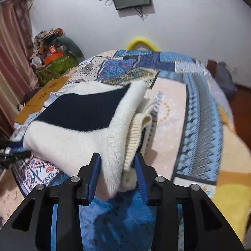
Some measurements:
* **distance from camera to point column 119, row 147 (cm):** 11.7
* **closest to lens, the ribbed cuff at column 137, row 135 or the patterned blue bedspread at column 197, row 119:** ribbed cuff
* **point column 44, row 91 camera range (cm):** 75.5
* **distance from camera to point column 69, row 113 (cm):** 18.1
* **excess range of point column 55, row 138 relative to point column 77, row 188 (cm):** 8.6
